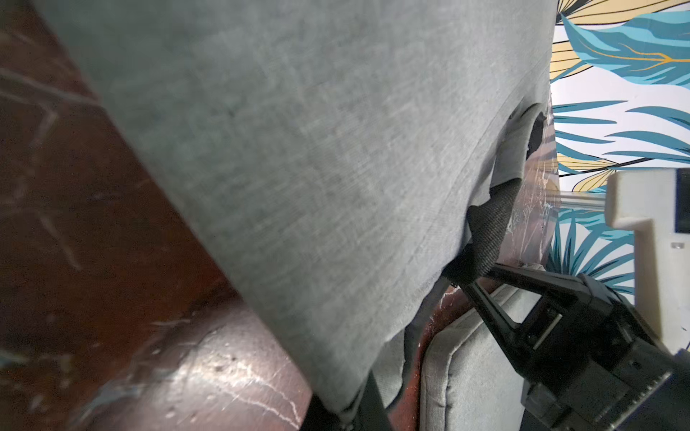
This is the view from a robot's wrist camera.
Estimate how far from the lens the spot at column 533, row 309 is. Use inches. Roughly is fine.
Around 7 inches.
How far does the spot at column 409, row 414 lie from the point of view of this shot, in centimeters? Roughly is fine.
Around 22 centimeters.
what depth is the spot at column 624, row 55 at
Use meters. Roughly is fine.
Around 0.38 meters.
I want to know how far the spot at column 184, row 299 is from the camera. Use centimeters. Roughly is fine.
Around 9 centimeters.
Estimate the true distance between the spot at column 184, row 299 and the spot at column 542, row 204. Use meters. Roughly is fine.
Around 0.65 meters.
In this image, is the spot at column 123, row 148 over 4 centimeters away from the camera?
Yes.
